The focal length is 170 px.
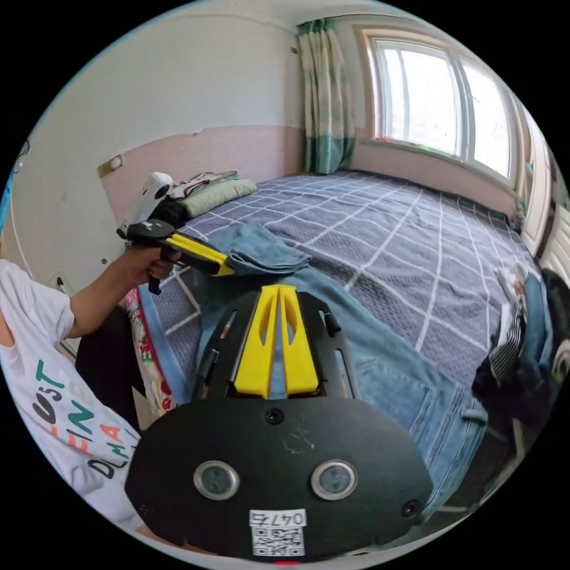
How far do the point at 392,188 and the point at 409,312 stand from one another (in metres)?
1.159

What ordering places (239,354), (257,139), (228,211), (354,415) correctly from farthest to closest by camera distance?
(257,139) > (228,211) > (239,354) > (354,415)

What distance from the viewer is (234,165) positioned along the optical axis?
3.401 feet

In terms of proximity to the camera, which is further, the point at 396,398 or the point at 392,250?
the point at 392,250

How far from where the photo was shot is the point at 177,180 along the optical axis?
0.816 m

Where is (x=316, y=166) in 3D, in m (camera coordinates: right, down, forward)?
(0.285, -1.167, 1.335)

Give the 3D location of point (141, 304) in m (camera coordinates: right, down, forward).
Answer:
(-0.352, 0.040, 0.311)

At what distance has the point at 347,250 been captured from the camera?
0.409 metres

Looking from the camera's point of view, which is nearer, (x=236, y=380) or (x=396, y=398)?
(x=236, y=380)

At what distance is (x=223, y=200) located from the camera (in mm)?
791

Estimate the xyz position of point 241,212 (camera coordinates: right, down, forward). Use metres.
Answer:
(-0.198, -0.330, 0.671)

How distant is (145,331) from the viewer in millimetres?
261

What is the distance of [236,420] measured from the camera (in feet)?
0.138

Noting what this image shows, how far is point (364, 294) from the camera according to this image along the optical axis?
30.1 cm

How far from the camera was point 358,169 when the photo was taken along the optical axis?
51.61 inches

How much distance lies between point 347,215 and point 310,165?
1207mm

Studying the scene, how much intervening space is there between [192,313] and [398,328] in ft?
1.233

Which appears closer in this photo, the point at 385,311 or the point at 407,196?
the point at 385,311

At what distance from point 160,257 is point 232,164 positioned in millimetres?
1258

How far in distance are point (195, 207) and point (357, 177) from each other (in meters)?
1.336

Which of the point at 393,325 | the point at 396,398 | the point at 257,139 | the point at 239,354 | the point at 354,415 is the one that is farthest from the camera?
the point at 257,139

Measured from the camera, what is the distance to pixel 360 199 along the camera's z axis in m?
0.719

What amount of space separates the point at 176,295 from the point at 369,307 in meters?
0.402
